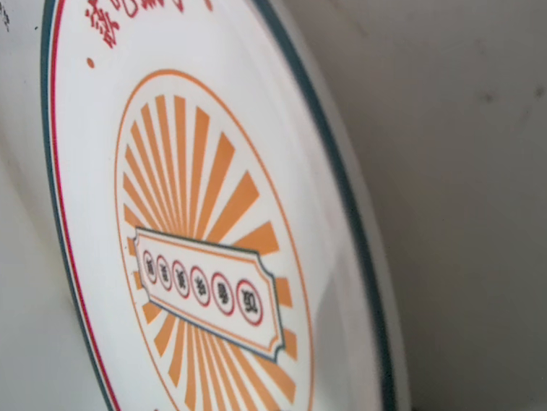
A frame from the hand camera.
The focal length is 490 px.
- What is the depth value of the point at 166,153?
- 148 mm
- how far is the point at 486,58 from the point at 166,153 in real life
- 103 mm
- Let me know the depth of the point at 91,299.
- 215 mm
- I'd like to know which is nearer the camera: the point at 453,91 or the point at 70,270.
- the point at 453,91
